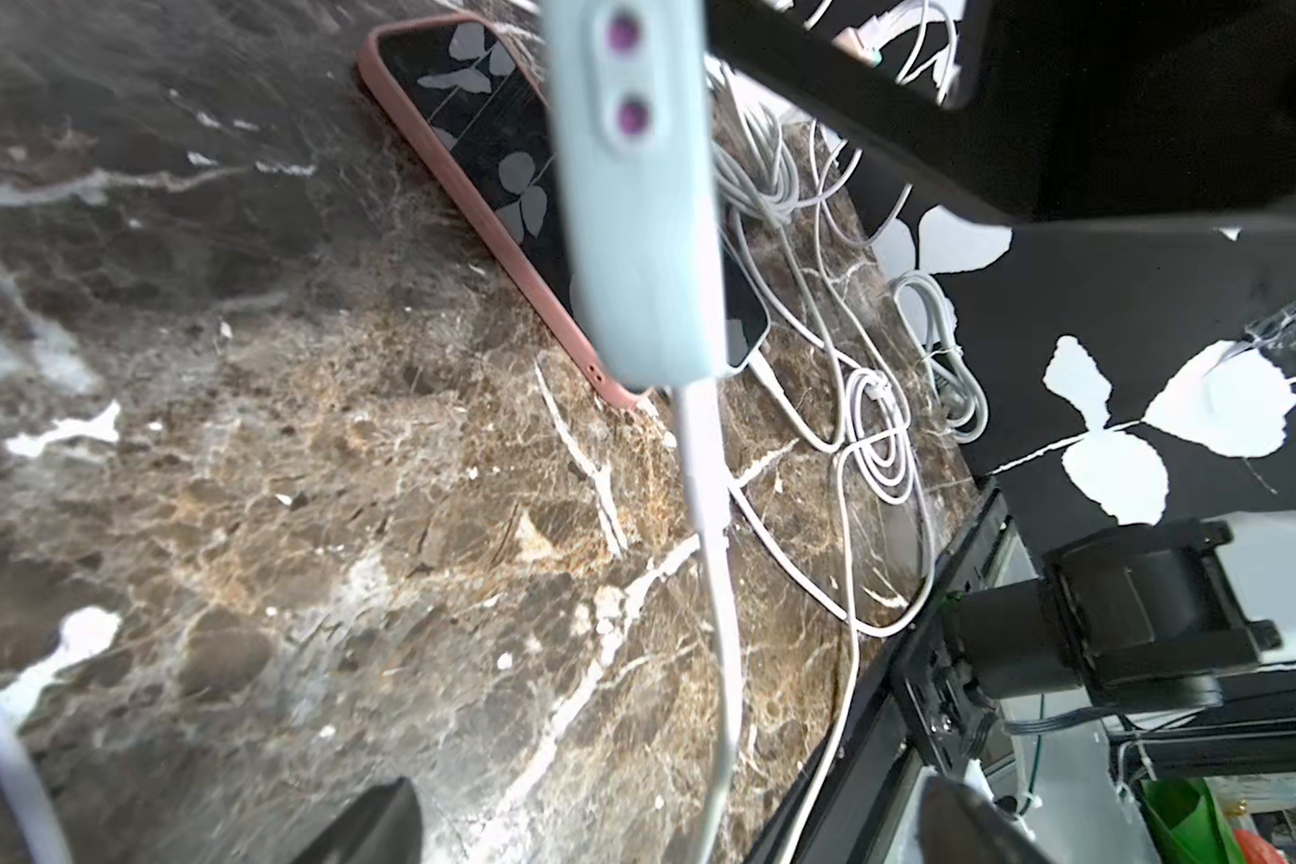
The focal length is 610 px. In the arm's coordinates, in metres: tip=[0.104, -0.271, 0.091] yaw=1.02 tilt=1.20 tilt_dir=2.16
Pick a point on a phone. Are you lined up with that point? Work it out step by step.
Phone: pixel (454, 88)
Where the gripper would land if it went straight down: (414, 826)
Offset right in the image ≈ -0.040 m (measured in the arm's xy plane; from this camera angle, the point appears right of the landing spot)
Offset up in the image ≈ 0.217 m
Image right, in the arm's axes = (cos(yaw), sin(yaw)) = (cos(1.02), sin(1.02)) = (0.523, 0.852)
Image up, in the arm's axes = (-sin(yaw), cos(yaw)) = (-0.852, 0.523)
Move = offset right × image right + offset up × image up = -0.040 × (0.523, 0.852) + 0.217 × (-0.852, 0.523) = (-0.206, 0.079) m
New position = tip + move = (0.104, -0.271) + (-0.206, 0.079) = (-0.102, -0.192) m
Distance to move = √((-0.206)² + 0.079²) = 0.221 m
Lined up (within 0.02 m)? 0.221 ≥ 0.02, so no
